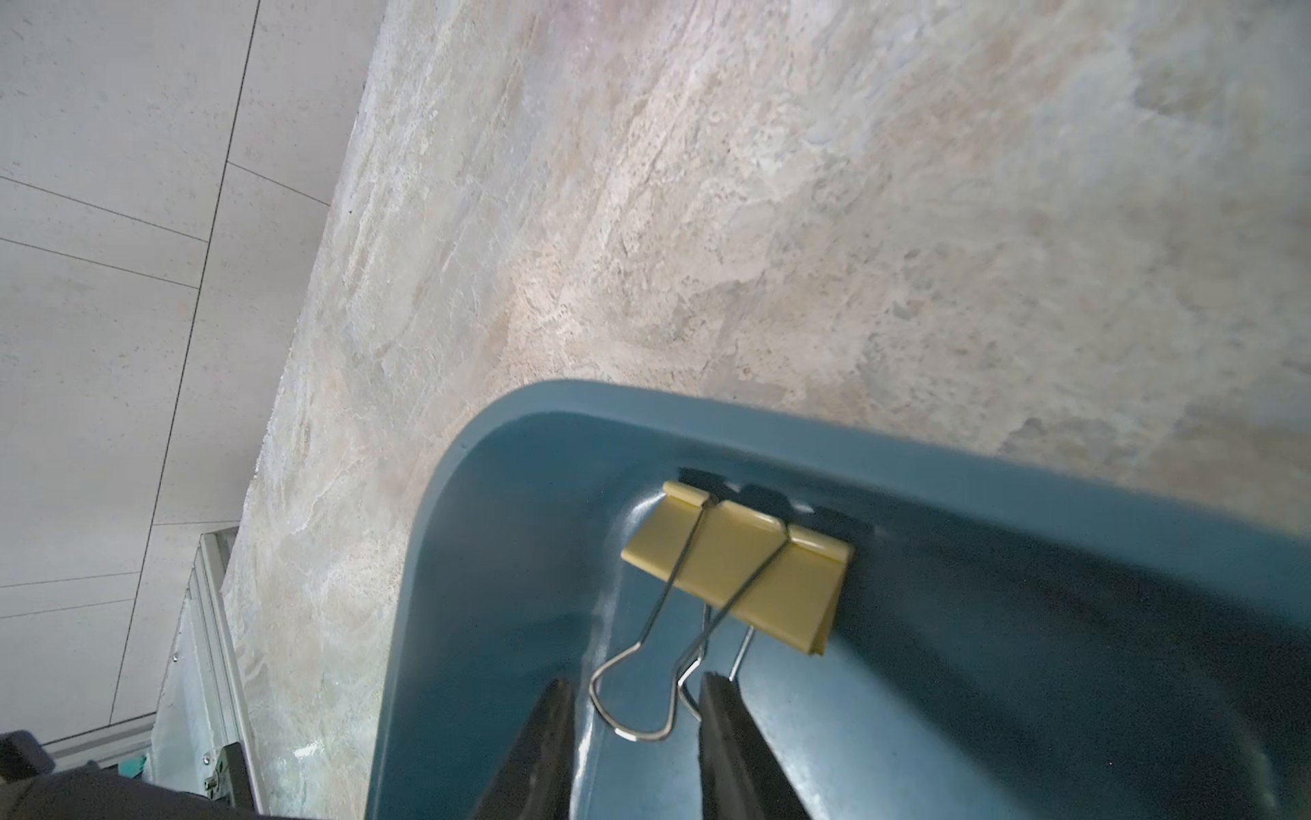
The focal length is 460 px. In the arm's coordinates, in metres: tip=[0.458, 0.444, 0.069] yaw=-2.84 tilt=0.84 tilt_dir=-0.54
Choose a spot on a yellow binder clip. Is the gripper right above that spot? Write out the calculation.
Yellow binder clip: pixel (745, 576)
Where the gripper would land: (722, 648)
Gap right in the image ≈ 0.013 m
Gap up in the image ≈ 0.021 m
Image right, in the arm's axes = (cos(yaw), sin(yaw)) = (cos(-2.84), sin(-2.84)) = (-0.955, -0.297)
Image up, in the arm's axes = (-sin(yaw), cos(yaw)) = (0.297, -0.955)
Move = gap right × image right + gap up × image up = 0.013 × (-0.955, -0.297) + 0.021 × (0.297, -0.955) = (-0.006, -0.024) m
Goal = tip + move = (0.458, 0.444) + (-0.006, -0.024) = (0.452, 0.420) m
Length of the move = √((-0.006)² + (-0.024)²) = 0.025 m
Lined up (within 0.02 m)? 0.025 ≥ 0.02, so no
